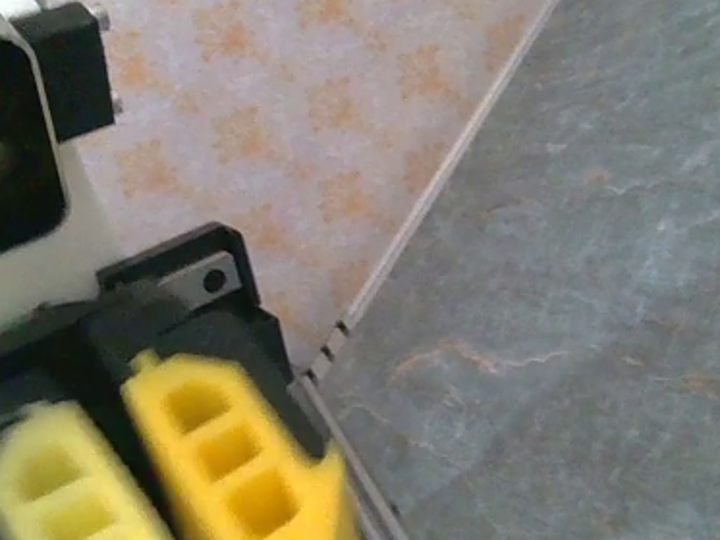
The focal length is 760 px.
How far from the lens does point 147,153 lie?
687 mm

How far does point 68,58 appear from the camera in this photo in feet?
0.430

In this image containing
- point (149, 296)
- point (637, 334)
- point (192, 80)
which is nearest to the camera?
point (149, 296)

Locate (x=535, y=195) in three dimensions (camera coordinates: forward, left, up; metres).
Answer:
(0.576, -0.130, 0.054)

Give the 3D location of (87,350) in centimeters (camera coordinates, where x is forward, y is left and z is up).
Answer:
(14.5, 5.4, -1.6)

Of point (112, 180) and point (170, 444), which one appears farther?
point (112, 180)

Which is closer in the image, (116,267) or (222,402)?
(222,402)

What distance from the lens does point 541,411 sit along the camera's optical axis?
47.2 cm

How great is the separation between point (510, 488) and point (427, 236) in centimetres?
26.7

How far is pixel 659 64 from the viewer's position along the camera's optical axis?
533mm

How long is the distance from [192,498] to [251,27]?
0.624 m

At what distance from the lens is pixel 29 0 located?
0.136 meters

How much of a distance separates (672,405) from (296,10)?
0.475m

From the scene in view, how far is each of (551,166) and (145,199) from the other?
36.3 cm

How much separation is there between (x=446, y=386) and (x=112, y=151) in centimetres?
36.5

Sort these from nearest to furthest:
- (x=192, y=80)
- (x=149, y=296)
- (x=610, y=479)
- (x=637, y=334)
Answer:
(x=149, y=296) → (x=610, y=479) → (x=637, y=334) → (x=192, y=80)

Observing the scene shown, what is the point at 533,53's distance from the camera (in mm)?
667

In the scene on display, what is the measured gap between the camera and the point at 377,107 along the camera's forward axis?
0.749 meters

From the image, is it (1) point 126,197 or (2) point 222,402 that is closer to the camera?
(2) point 222,402

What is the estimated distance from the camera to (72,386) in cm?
14.6

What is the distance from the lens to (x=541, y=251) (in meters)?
0.541

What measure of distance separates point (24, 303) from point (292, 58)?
58.7 centimetres

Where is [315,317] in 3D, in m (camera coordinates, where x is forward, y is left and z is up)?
(0.800, 0.048, -0.051)
